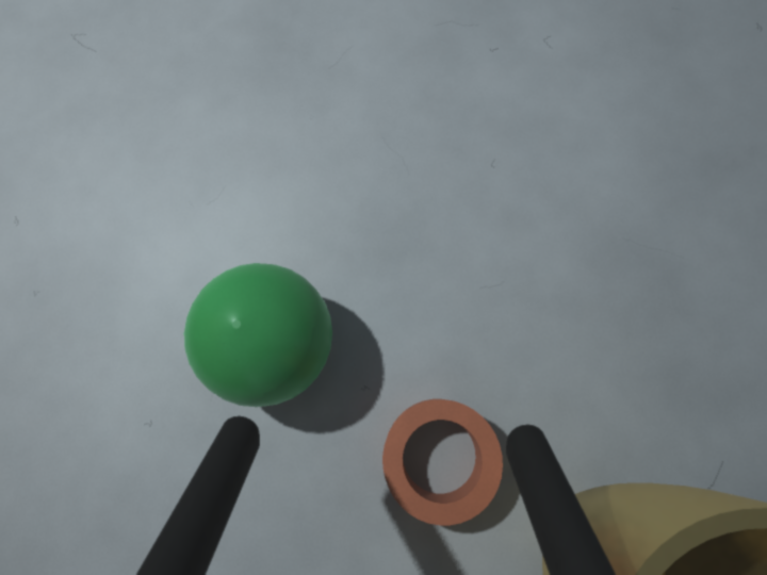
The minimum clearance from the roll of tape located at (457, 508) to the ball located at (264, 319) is 4 centimeters.
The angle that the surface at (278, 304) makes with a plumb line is 55 degrees.
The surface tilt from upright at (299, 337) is 42 degrees.
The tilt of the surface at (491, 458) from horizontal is 0 degrees.
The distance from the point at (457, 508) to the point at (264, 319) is 11 centimeters.
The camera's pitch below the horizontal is 78 degrees.
